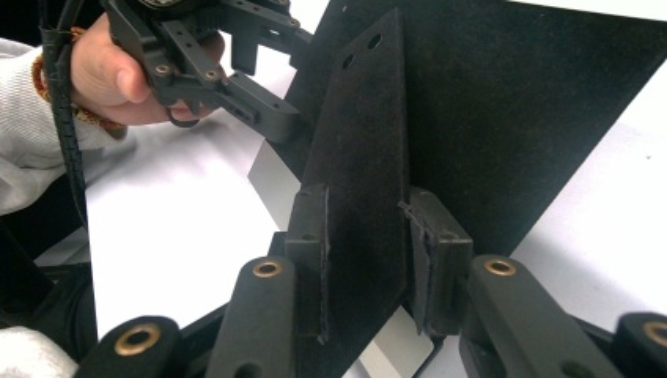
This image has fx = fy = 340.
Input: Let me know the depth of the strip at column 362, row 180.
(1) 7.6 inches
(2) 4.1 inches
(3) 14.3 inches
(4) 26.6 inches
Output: 2
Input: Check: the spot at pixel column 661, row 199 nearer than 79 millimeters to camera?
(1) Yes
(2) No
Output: 2
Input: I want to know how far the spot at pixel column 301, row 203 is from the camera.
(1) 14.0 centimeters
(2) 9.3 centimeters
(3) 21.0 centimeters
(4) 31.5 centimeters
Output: 2
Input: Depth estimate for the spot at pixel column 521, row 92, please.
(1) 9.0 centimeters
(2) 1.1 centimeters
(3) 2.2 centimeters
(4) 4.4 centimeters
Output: 1
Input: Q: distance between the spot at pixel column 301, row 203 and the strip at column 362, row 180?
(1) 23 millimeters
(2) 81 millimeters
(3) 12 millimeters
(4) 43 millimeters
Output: 1
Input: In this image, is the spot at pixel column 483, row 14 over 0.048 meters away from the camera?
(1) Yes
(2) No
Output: 1
